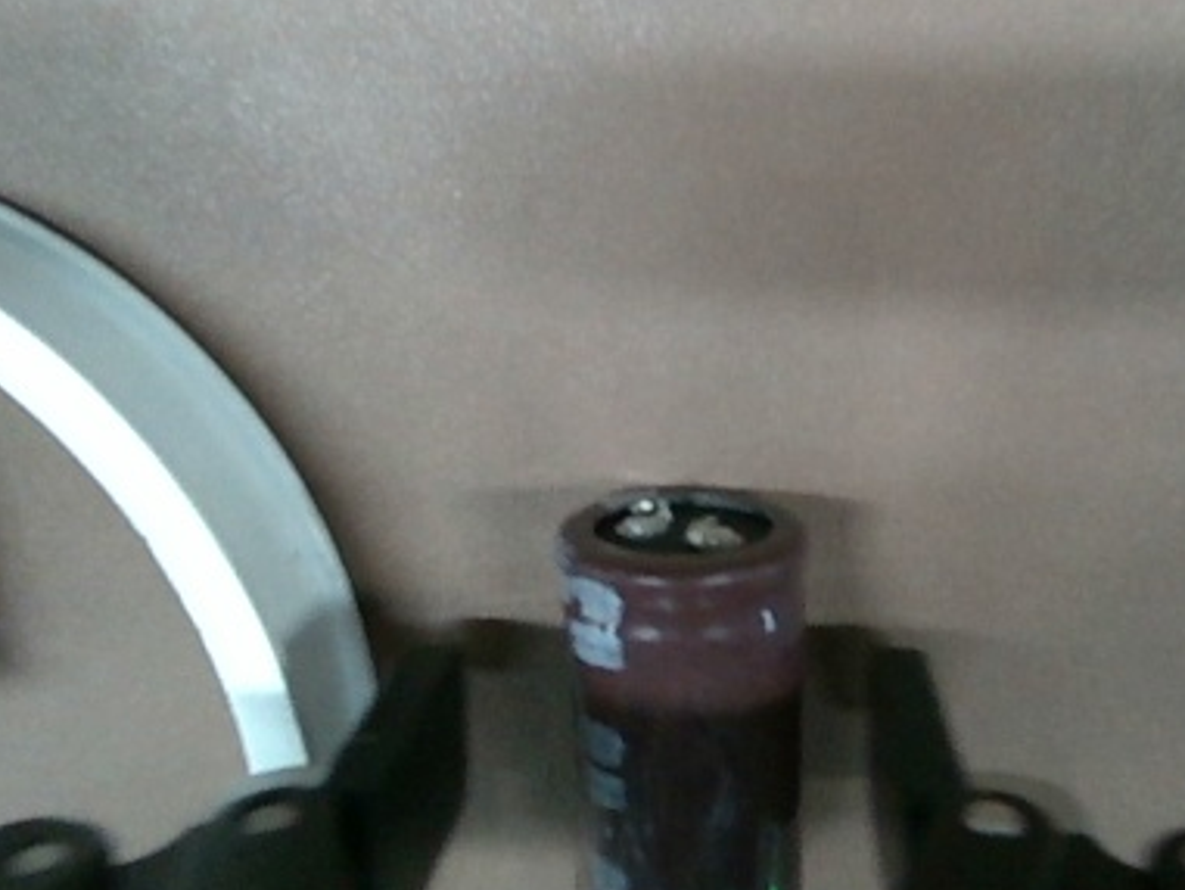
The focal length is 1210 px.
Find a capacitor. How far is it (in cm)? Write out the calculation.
Location: (682, 577)
Edges: (580, 757), (797, 757)
Apparent size = 797 - 580 = 217 px
Real size ≈ 2.5 cm
Distance from the camera = focal length * real size / apparent size = 1210 * 2.5 / 217 = 13.9 cm
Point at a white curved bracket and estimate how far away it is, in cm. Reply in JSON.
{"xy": [4, 294], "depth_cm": 13.8}
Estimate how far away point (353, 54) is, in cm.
15.0
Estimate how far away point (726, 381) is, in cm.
15.2
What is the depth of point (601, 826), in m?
0.14
